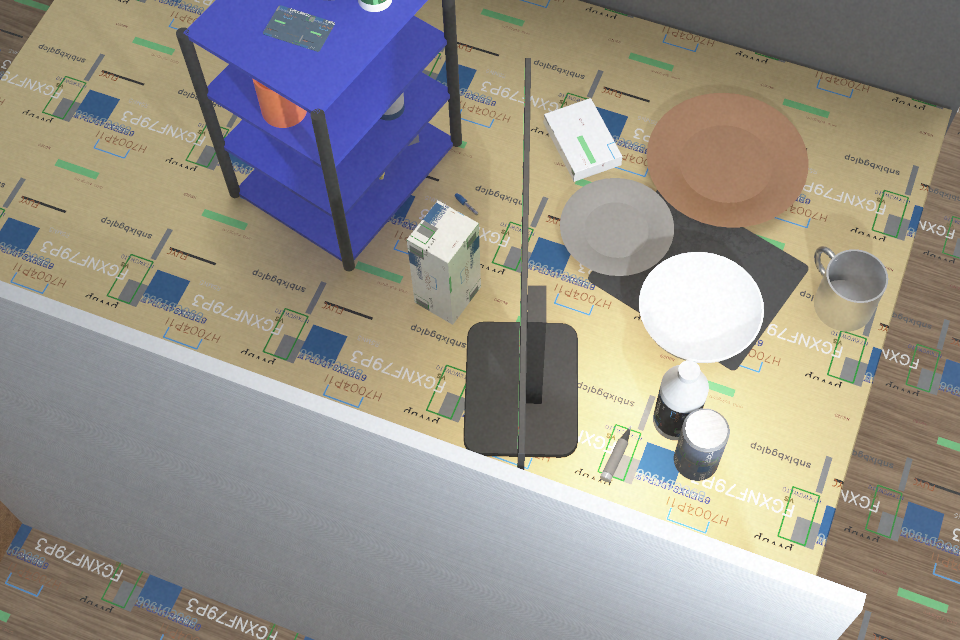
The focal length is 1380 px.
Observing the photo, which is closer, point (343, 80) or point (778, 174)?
point (343, 80)

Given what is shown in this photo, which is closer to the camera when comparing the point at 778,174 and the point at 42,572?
the point at 778,174

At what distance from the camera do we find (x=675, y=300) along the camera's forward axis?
84.14 inches

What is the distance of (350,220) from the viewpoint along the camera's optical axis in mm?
2212

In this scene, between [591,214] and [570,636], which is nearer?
[570,636]

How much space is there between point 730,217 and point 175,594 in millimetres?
1463

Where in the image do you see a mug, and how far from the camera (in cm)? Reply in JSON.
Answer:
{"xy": [851, 284], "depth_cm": 214.9}

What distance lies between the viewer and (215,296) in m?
2.163

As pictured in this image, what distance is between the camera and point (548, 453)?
2023 millimetres

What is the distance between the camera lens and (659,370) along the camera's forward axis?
2092 millimetres

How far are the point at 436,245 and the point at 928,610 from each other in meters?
1.511

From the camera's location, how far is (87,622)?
2.879m

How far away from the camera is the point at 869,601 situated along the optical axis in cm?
287.1

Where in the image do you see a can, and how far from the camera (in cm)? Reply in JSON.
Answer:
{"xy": [701, 444], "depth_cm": 190.6}

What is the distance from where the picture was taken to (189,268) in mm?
2187

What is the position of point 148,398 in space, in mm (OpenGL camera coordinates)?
(-439, -104, -1822)

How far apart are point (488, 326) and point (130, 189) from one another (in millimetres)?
643

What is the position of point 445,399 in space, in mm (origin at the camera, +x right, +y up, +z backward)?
(-52, -120, -2076)

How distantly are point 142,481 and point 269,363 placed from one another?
1.062 feet
